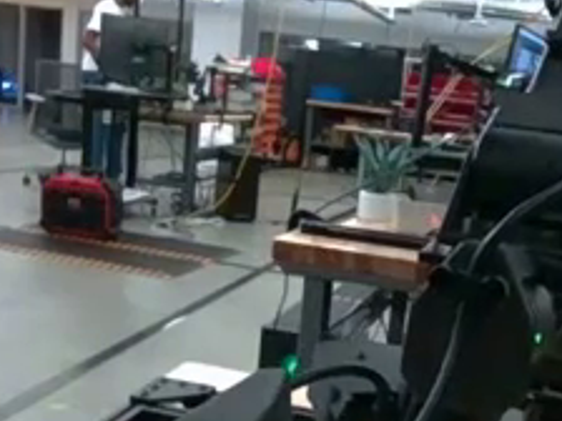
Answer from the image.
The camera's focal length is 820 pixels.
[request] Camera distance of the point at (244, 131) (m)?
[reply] It's 5.441 m away.
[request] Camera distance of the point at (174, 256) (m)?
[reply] It's 5.106 m away.
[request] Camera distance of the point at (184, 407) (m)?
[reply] It's 0.777 m away.
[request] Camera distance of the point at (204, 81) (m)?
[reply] It's 5.479 m away.
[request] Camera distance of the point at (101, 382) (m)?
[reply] It's 3.095 m away.
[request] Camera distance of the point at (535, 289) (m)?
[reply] It's 0.390 m away.
